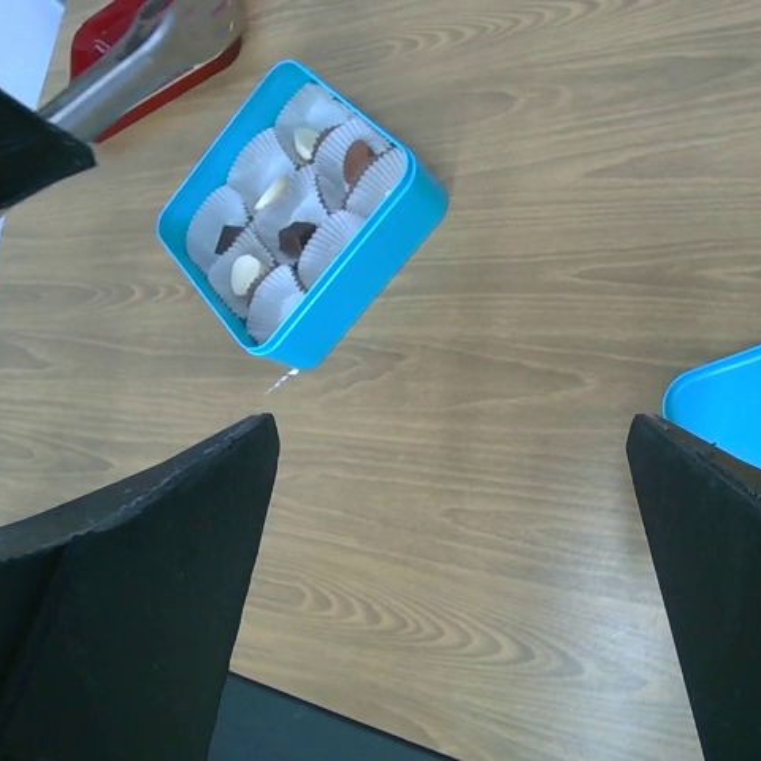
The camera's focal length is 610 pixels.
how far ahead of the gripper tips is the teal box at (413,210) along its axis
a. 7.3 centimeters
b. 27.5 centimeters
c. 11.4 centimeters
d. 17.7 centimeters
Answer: b
